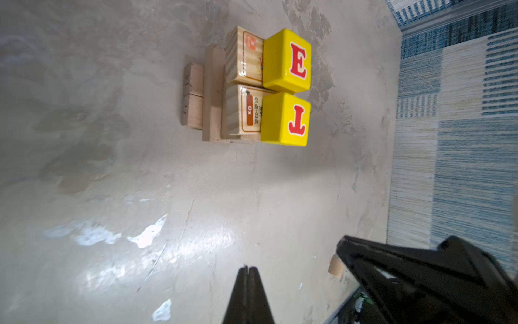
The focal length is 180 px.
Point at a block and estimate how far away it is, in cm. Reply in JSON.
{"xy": [286, 51], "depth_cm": 11.0}
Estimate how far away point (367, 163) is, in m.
0.47
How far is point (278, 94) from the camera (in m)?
0.11
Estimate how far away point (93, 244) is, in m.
0.13
